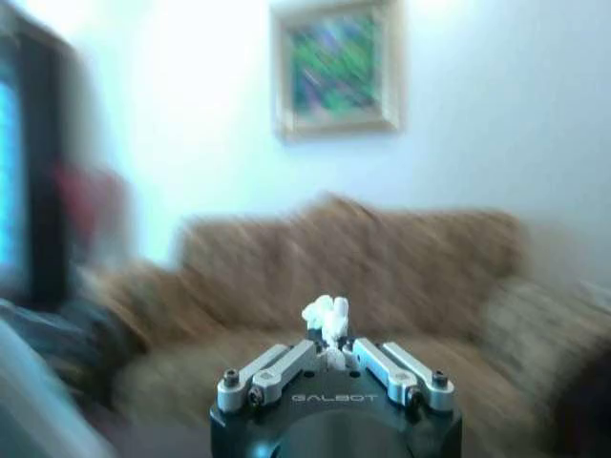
Going straight from the surface at (x=501, y=63) to the surface at (x=398, y=82) covers 60 cm.
Straight-line distance, the surface at (x=505, y=302) to the surface at (x=149, y=125): 251 cm.
The surface at (x=194, y=261) sits 197 cm from the camera.
Comparing how far the surface at (x=398, y=82) and the surface at (x=149, y=125) are from the camera, the nearer is the surface at (x=398, y=82).
